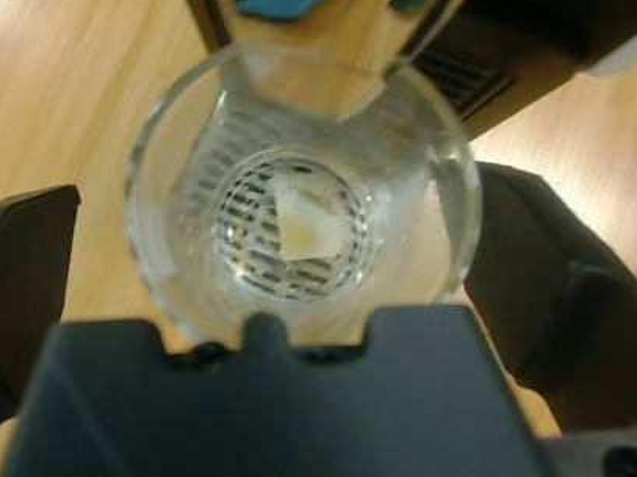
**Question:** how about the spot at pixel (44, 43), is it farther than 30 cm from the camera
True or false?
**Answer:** False.

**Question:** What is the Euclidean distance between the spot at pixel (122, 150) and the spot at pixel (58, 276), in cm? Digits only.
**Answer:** 10.9

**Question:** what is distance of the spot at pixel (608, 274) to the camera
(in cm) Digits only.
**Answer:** 8.2

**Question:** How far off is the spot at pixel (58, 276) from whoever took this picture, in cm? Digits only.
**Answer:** 10.3

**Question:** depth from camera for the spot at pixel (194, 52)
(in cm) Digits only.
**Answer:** 20.4

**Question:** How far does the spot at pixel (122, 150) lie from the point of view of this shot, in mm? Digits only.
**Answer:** 197

